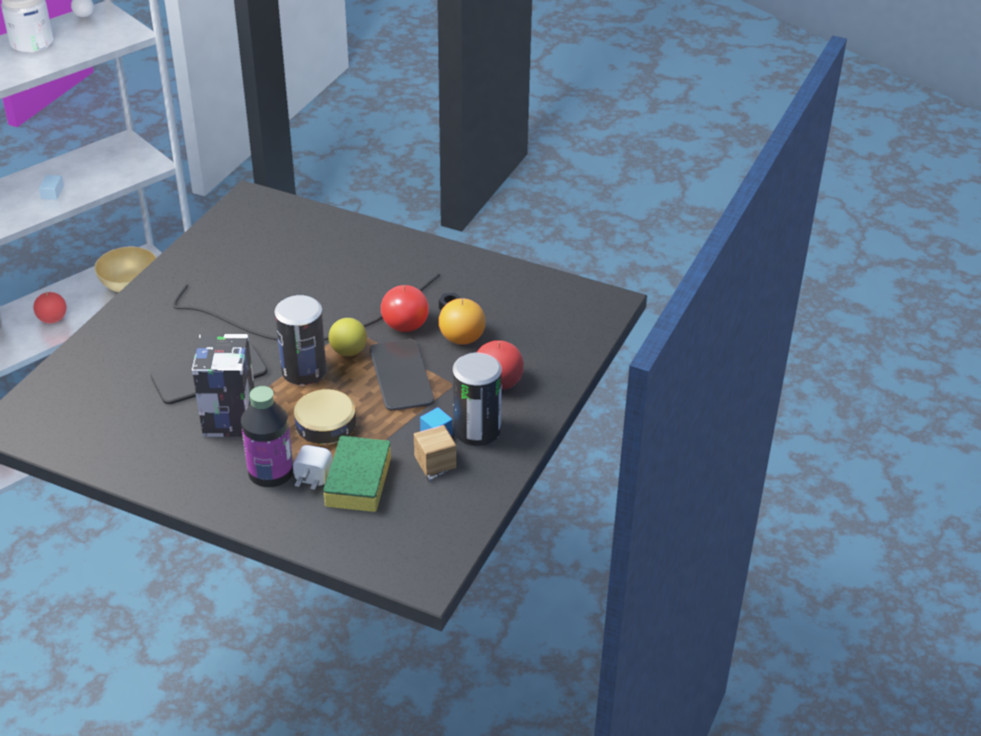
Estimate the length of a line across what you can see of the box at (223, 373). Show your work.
True size ≈ 14.3 cm
Endpoints: (223, 334), (223, 436)
Size in the image = 436 - 334 = 102 px
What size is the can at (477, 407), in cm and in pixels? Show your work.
True size ≈ 13.2 cm
Endpoints: (477, 353), (477, 446)
Size in the image = 446 - 353 = 93 px
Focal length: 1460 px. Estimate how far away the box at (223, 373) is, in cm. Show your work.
Depth = focal length × true size / size in the image = 1460 × 14.3 / 102 = 204.7 cm
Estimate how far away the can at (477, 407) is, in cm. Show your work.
Depth = focal length × true size / size in the image = 1460 × 13.2 / 93 = 207.2 cm
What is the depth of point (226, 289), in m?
2.31
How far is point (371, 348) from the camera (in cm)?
218.3
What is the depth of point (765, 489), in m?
3.25
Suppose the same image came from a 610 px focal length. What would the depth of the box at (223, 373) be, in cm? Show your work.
Depth = focal length × true size / size in the image = 610 × 14.3 / 102 = 85.5 cm
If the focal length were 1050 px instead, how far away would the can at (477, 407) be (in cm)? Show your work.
Depth = focal length × true size / size in the image = 1050 × 13.2 / 93 = 149.0 cm
